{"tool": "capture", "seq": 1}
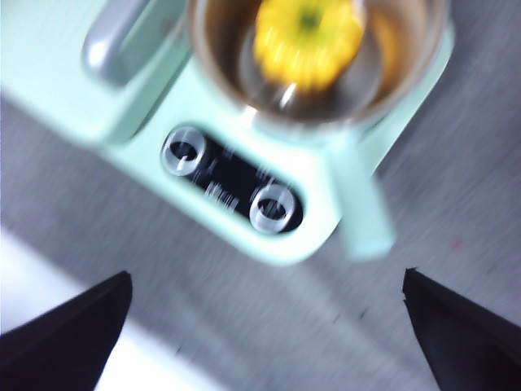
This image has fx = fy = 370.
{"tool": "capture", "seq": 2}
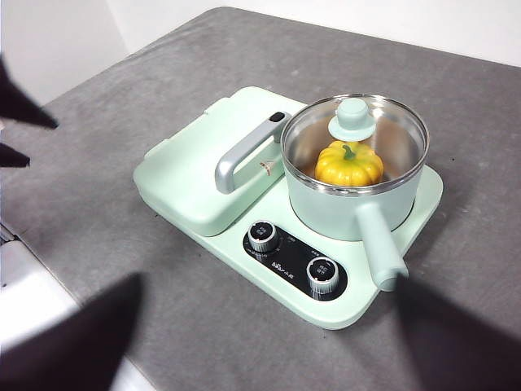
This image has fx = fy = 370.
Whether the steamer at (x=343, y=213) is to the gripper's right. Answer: Yes.
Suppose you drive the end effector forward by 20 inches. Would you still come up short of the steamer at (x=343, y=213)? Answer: No.
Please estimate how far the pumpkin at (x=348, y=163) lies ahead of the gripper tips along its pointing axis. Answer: 12.3 inches.
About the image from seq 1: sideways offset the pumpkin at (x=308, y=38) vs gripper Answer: Right by 1.1 inches.
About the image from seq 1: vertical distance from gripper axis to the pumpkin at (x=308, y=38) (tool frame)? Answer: Up by 3.2 inches.
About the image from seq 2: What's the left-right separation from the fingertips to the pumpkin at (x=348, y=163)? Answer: Right by 3.7 inches.
